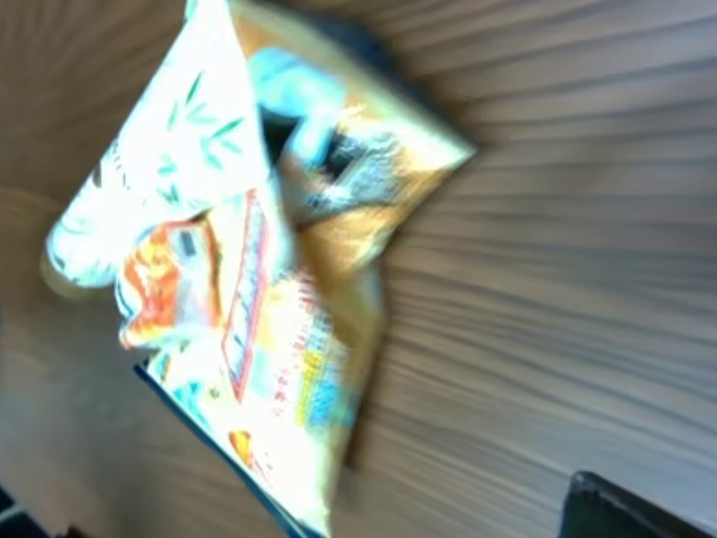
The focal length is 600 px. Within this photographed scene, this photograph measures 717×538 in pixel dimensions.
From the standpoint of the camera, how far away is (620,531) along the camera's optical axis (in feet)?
0.275

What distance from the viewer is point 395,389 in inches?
10.06

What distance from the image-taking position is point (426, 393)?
0.245 m

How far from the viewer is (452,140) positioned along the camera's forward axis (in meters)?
0.184

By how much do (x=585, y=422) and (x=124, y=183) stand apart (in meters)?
0.194

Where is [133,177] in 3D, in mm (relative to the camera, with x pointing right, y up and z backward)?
(-92, 37, -235)

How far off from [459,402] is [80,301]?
30.5 cm

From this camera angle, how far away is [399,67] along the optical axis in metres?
0.213

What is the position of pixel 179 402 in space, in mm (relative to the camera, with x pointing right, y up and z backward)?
(-87, -65, -282)

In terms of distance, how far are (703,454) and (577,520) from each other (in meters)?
0.118

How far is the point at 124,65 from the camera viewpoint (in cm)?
30.6

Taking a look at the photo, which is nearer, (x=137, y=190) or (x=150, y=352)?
(x=137, y=190)

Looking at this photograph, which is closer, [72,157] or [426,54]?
[426,54]

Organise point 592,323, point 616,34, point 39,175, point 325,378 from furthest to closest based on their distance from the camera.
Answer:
1. point 39,175
2. point 325,378
3. point 592,323
4. point 616,34

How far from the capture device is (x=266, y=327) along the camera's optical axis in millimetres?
221

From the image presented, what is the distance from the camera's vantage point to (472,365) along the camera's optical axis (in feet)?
0.749

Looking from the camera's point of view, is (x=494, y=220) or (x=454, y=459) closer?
(x=494, y=220)

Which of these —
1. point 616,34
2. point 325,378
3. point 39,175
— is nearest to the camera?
point 616,34

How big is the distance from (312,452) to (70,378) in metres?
0.317

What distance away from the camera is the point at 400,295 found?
240 millimetres

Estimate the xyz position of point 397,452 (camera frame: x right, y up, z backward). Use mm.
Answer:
(16, -80, -265)

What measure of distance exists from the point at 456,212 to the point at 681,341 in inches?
3.03

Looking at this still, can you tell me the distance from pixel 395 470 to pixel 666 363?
125mm
